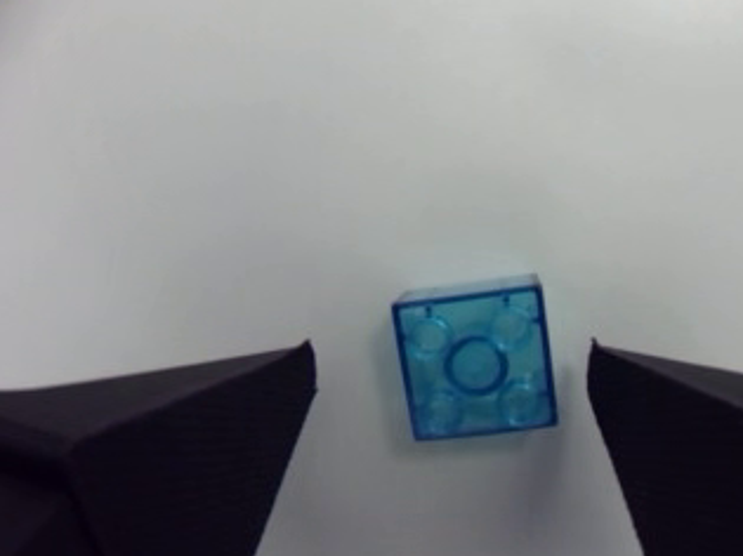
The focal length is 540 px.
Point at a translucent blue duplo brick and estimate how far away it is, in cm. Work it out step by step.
Location: (468, 328)
Edges: (402, 369), (549, 349)
Apparent size = sqrt((549 - 402)^2 + (369 - 349)^2) = 148 px
Actual size: about 3.1 cm
Depth = focal length * actual size / apparent size = 540 * 3.1 / 148 = 11.3 cm
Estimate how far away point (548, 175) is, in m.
0.124
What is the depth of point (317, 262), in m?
0.130
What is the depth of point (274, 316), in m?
0.131
